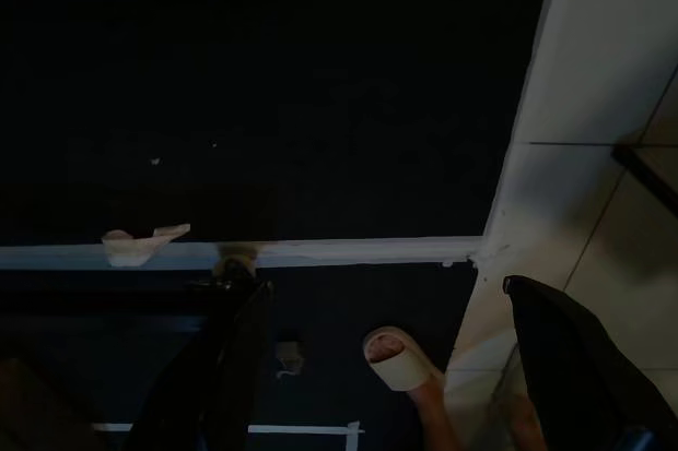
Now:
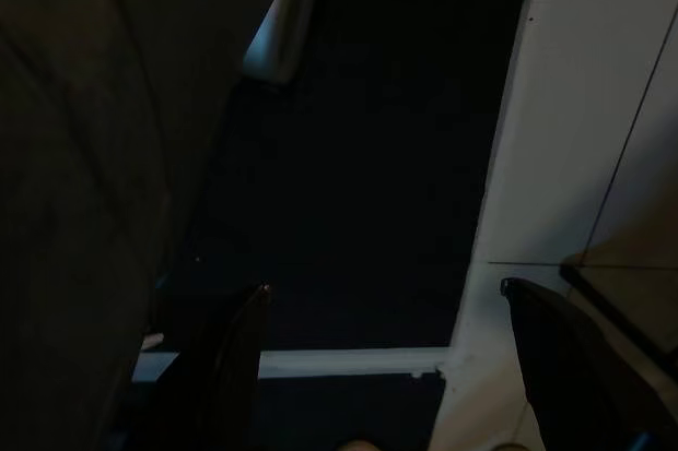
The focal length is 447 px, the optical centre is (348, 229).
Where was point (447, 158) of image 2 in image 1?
[489, 17]
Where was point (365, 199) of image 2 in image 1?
[392, 70]
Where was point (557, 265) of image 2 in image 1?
[609, 145]
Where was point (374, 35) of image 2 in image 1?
out of view
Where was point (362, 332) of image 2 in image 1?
[390, 220]
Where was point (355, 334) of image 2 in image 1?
[384, 222]
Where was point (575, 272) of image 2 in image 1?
[631, 152]
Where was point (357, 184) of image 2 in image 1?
[382, 51]
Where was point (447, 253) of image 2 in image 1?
[484, 133]
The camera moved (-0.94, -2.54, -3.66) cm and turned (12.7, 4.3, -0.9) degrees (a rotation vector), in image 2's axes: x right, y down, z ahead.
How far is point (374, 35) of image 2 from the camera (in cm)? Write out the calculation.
Match in image 1: out of view, so can't triangulate
Depth by eye ~ 48.8 cm
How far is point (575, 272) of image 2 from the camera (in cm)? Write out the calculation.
Match in image 1: (631, 152)
Lens distortion: small
Without the rotation = (631, 152) rotated by (-12.7, -4.3, 0.9) degrees = (583, 257)
Disparity in y = 257 - 272 = -15 px
Pixels from centre = 257 - 229 = 28 px
Depth = (focal length * move down - pixels from centre * move ahead) / disparity = (447 * (-2.54) - 28 * (-3.66)) / (-15) = (-1135.38 - (-102.48)) / (-15) = -1032.9 / (-15) = 68.9 cm
